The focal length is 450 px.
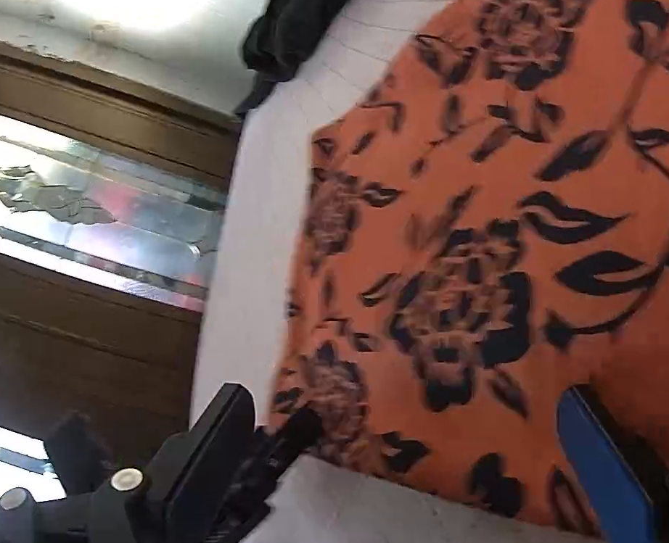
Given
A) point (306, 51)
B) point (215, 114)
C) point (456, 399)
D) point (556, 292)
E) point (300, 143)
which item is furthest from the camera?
point (215, 114)

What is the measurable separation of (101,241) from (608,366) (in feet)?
3.962

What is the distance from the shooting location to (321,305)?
27.8cm

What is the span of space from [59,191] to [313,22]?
0.873 metres

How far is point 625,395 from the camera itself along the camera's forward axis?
0.100 m

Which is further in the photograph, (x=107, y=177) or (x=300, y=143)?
(x=107, y=177)

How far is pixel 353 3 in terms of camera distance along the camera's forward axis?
53.0 centimetres

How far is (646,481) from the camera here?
0.062 metres

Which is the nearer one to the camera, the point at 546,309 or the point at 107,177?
the point at 546,309

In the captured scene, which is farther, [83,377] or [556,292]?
[83,377]

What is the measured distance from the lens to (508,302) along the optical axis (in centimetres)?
14.9

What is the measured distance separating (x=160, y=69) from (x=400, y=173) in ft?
4.197

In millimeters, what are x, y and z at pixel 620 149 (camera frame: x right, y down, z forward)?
(93, -41, 122)

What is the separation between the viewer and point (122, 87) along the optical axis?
115.7cm

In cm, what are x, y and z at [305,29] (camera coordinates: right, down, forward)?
(-5.2, -34.8, 58.0)

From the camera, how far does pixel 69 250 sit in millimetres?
1034

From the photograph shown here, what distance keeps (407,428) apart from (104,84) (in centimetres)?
134.9

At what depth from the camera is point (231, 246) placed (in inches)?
25.47

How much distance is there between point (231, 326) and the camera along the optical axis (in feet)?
1.721

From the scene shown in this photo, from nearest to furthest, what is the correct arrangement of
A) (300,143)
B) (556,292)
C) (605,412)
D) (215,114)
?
(605,412)
(556,292)
(300,143)
(215,114)

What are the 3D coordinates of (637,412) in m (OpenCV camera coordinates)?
(0.079, 0.039, 0.095)

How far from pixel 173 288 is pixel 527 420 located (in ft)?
3.709

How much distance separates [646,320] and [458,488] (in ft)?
0.292
